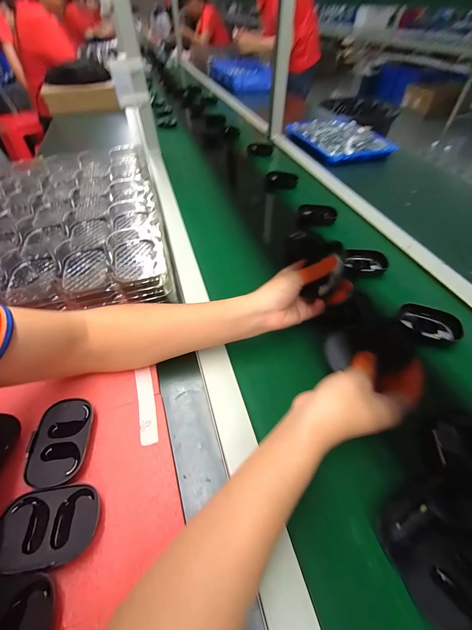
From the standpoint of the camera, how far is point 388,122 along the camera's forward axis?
1743 mm

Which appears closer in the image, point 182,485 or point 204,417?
point 182,485

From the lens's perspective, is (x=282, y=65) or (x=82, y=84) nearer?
(x=282, y=65)

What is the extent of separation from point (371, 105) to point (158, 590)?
2.565 meters

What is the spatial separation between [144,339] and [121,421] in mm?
100

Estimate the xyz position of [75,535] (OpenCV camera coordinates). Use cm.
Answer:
(-14.5, 19.8, 24.0)

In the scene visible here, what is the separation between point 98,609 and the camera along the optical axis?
0.713ft

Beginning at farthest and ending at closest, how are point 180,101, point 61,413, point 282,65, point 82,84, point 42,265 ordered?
point 180,101, point 82,84, point 282,65, point 42,265, point 61,413

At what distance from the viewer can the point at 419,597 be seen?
8.53 inches

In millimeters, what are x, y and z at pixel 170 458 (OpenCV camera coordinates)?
(-70, 155, 287)

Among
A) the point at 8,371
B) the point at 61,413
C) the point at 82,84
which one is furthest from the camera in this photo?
the point at 82,84

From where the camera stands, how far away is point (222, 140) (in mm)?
950

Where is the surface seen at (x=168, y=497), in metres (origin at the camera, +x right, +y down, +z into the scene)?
(-0.067, 0.182, 0.264)

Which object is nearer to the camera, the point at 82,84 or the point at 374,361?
the point at 374,361

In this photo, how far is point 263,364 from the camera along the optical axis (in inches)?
16.87

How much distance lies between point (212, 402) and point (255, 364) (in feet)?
0.387

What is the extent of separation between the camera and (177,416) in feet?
1.062

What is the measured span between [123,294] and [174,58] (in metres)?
2.657

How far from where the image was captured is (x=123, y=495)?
0.876 ft

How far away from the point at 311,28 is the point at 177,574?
224.3 centimetres

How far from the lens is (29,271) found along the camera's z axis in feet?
1.295

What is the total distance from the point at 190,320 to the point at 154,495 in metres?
0.190

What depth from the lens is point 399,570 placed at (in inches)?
9.15
